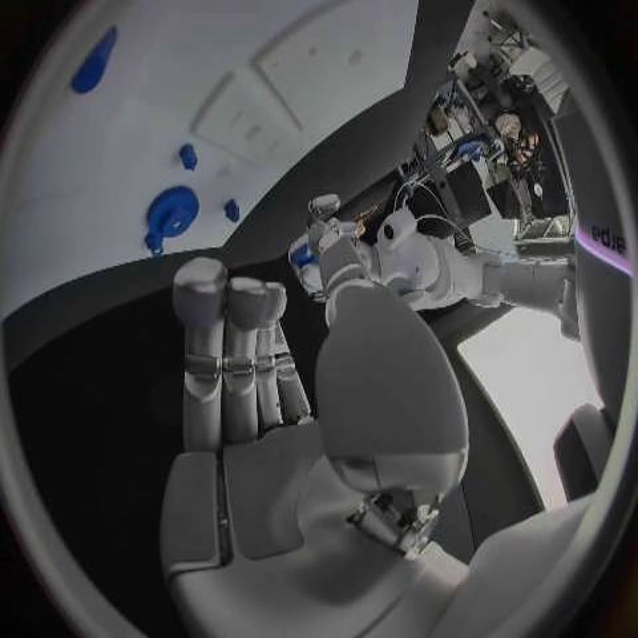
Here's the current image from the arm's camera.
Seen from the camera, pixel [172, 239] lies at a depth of 19.2 centimeters.
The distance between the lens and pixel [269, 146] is 16.8 centimeters.
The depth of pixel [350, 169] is 36.0 centimeters.
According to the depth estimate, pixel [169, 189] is 12.7 centimeters from the camera.
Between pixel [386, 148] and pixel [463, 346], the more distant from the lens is pixel [463, 346].
